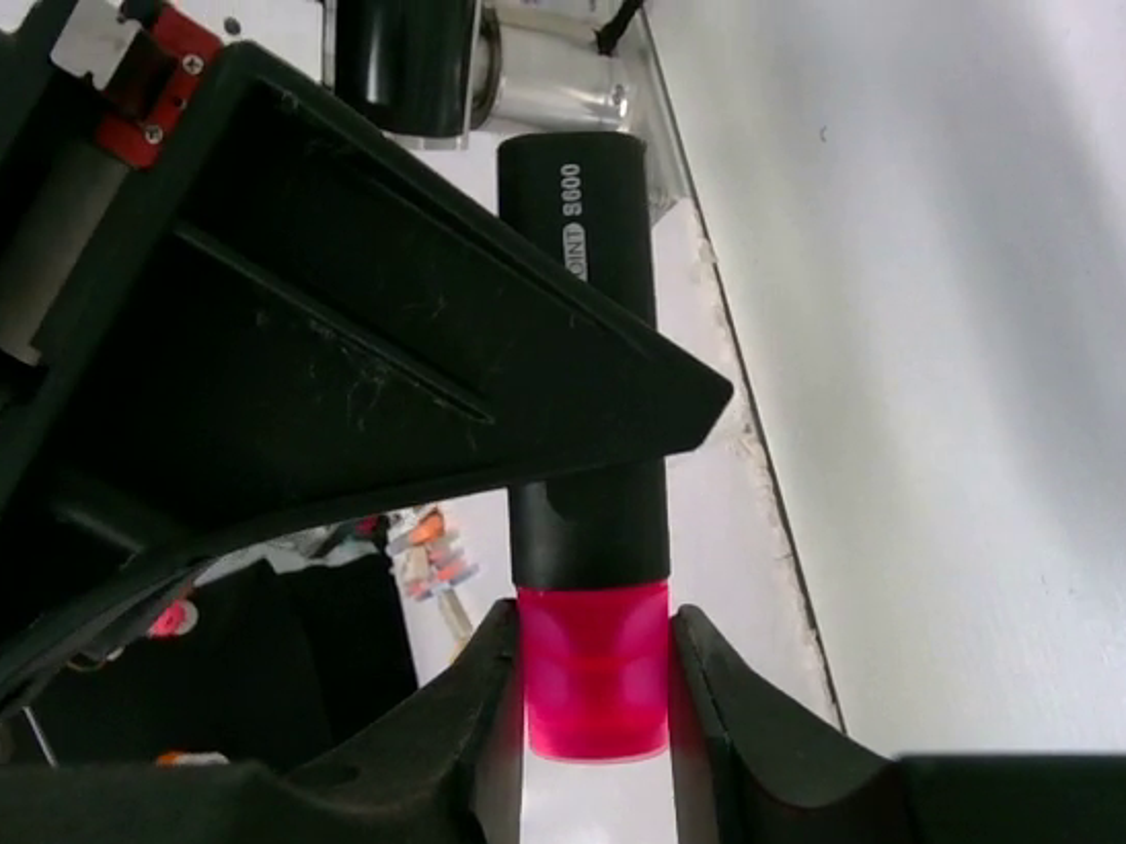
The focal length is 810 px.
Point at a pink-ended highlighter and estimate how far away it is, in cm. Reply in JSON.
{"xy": [590, 534], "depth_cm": 13.3}
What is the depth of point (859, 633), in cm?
36.1
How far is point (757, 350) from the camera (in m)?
0.394
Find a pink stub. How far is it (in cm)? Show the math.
Location: (594, 647)
Edge pixels: (593, 593), (601, 761)
Size in the image = sqrt((601 - 593)^2 + (761 - 593)^2) = 168 px
Physical size: about 2.9 cm
Depth = focal length * physical size / size in the image = 810 * 2.9 / 168 = 14.0 cm
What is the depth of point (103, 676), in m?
0.881
